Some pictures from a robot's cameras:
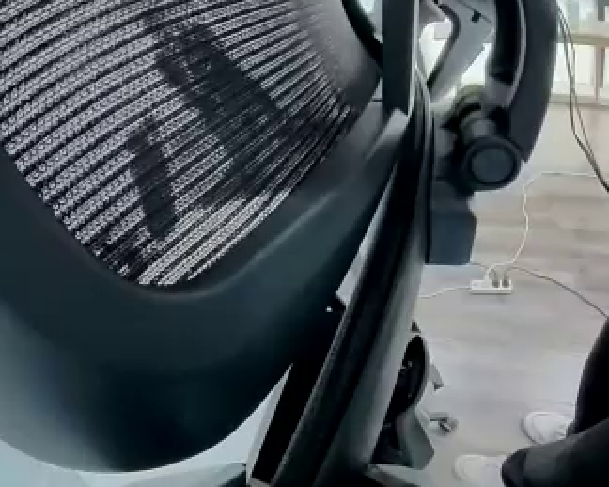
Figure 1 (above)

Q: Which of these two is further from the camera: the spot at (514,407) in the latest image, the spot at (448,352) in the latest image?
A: spot at (448,352) in the latest image
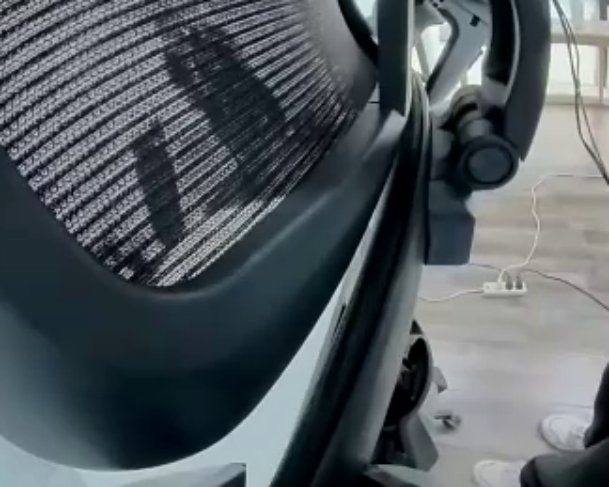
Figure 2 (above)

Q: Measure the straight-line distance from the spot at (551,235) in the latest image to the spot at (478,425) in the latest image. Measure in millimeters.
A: 1041
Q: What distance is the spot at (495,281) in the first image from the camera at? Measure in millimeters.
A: 1154
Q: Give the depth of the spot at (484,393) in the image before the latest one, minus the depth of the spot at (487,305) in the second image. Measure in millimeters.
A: -262
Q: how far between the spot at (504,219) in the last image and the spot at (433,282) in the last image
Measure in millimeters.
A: 586
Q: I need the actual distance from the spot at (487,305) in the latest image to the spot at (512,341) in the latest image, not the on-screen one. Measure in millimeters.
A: 200
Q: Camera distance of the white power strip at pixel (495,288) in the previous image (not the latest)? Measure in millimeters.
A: 1127
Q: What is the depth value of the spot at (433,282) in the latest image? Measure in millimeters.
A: 1323
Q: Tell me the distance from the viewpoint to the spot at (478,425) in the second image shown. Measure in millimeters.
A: 779
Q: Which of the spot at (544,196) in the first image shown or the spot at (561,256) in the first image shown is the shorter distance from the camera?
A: spot at (561,256) in the first image shown
